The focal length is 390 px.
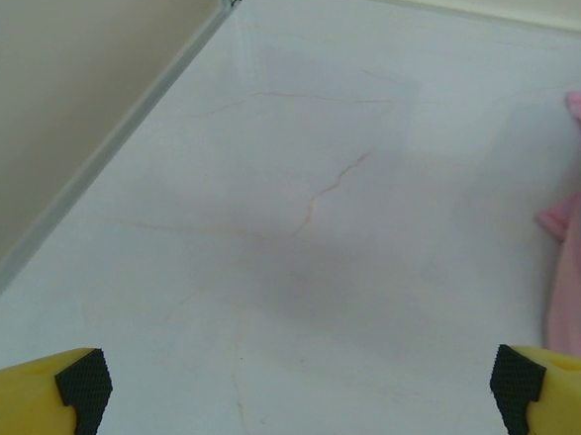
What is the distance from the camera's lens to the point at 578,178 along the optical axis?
1.003ft

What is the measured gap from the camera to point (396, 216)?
0.973 feet

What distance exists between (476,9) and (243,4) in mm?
263

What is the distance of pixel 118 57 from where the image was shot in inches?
15.11

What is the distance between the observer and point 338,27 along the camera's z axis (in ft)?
1.398

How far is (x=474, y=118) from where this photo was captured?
34.6cm

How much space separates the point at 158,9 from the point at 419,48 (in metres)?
0.278

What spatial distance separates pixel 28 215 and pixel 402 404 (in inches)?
12.78

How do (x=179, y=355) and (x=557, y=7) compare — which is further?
(x=557, y=7)

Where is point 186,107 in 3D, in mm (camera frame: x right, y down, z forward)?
(-99, -105, 372)

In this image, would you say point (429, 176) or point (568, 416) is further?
point (429, 176)

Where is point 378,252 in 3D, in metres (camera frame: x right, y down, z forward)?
(0.064, 0.026, 0.282)

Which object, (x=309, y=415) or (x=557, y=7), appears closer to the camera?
(x=309, y=415)

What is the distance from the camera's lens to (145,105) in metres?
0.379

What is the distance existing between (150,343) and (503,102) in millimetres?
358

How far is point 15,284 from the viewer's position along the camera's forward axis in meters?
0.284

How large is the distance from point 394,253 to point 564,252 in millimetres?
109

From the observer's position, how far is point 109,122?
386 mm

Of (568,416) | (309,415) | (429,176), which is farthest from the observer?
(429,176)

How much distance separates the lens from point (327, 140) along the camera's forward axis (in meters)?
0.340

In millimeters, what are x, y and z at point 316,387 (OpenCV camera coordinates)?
(16, 104, 235)

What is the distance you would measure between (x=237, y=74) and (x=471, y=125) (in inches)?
9.00

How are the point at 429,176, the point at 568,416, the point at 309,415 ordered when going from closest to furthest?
the point at 568,416
the point at 309,415
the point at 429,176
